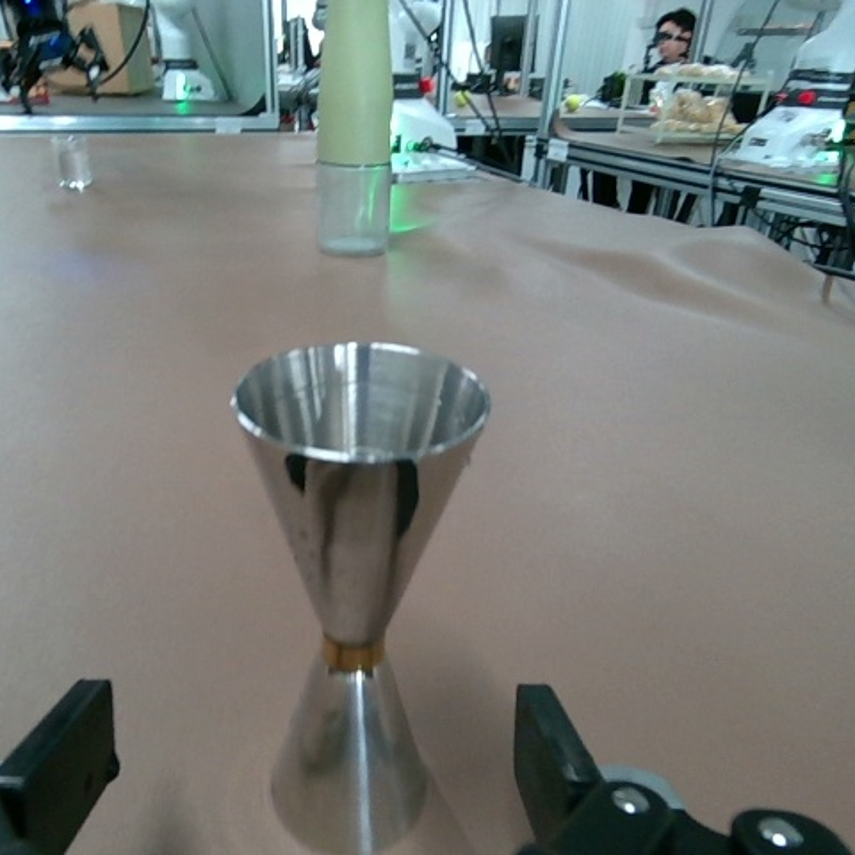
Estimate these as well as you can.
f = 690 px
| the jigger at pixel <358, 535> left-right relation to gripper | right |
